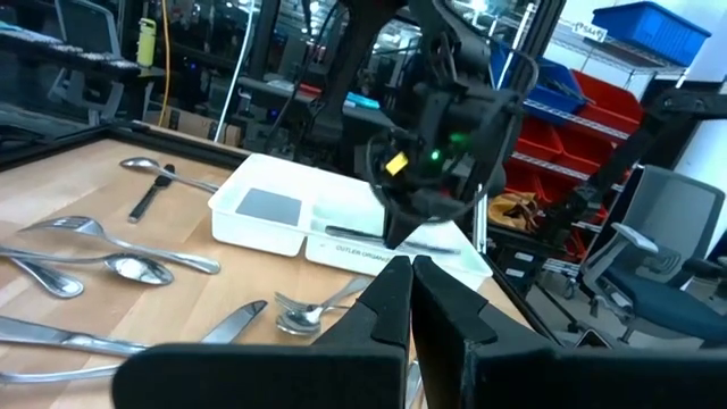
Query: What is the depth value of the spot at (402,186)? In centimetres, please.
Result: 43.5cm
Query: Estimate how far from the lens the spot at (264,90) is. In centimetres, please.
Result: 102.7cm
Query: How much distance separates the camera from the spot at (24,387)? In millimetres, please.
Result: 229mm
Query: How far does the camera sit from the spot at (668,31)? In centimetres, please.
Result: 213.0cm
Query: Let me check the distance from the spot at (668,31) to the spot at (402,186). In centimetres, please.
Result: 262.1cm
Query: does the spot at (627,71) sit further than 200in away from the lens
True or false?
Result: false
